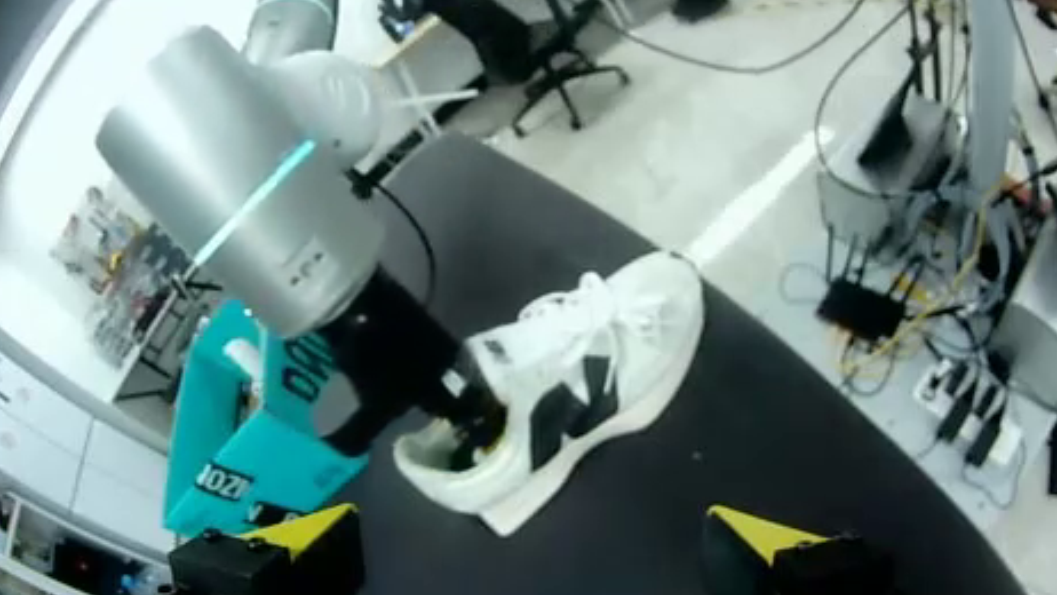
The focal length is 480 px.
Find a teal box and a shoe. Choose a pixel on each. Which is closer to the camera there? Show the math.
Teal box: at (236, 477), depth: about 46.3 cm
Shoe: at (591, 362), depth: about 36.5 cm
Depths: 36.5 < 46.3
Closer to the camera: shoe
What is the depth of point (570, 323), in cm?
36.4
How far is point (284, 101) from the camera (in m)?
0.222
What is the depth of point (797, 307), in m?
1.042
